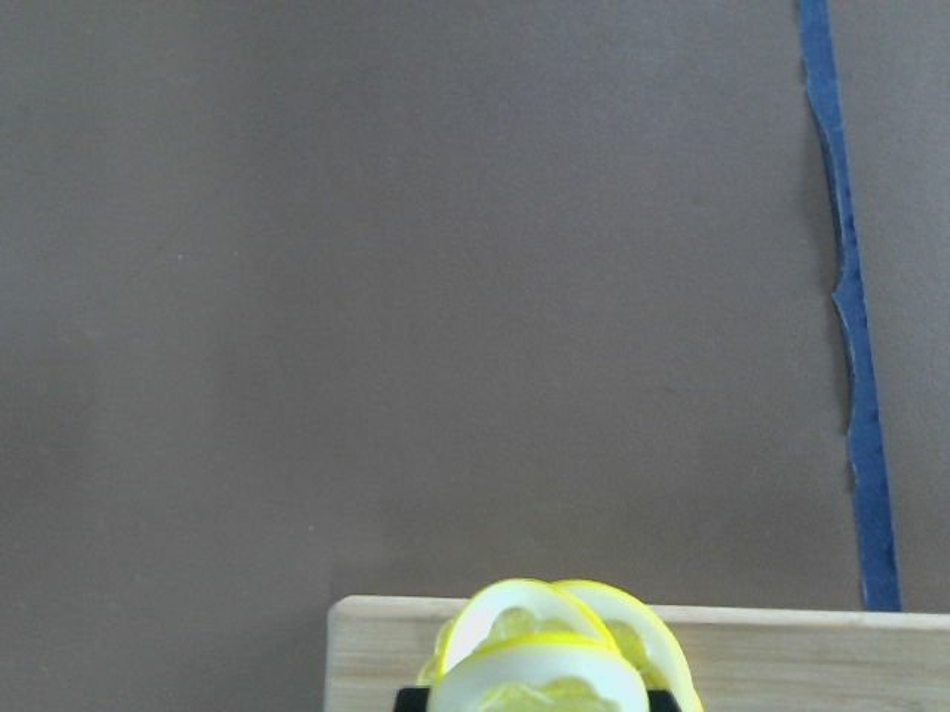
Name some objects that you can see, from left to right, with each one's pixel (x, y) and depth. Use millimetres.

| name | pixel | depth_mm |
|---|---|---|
| wooden board | [741, 660] | 183 |
| blue tape strip | [876, 542] | 200 |

